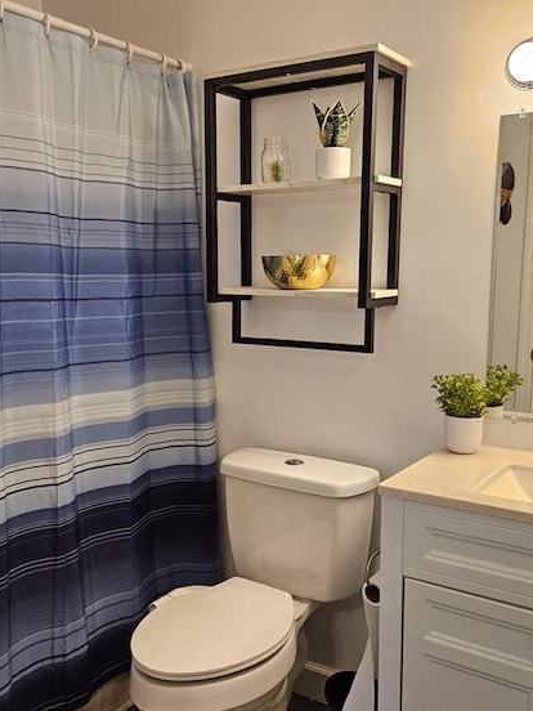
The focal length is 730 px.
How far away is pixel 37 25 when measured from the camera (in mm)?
1922

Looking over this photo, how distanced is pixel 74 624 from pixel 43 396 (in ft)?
2.19

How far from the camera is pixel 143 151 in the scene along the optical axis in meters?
2.27

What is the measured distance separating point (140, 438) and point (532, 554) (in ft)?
4.10

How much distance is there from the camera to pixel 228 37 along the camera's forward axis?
232cm

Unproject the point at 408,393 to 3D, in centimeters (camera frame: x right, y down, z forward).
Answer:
(41, 11, 211)

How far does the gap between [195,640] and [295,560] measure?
414 mm

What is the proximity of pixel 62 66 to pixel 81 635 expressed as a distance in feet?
5.28

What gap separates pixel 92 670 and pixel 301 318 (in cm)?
124

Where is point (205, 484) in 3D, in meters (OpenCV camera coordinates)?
(-0.21, 0.43, 2.43)

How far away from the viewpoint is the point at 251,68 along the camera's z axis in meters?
2.05

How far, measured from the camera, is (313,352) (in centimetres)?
227

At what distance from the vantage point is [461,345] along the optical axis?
2014 mm

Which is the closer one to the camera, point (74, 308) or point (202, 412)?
point (74, 308)

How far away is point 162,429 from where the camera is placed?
2363mm

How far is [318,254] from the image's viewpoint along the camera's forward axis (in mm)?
2210

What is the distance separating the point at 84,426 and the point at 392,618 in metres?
1.01

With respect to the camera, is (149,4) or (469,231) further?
(149,4)

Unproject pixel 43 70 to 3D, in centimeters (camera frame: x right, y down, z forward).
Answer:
(-59, -76, 194)

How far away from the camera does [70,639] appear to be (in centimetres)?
206
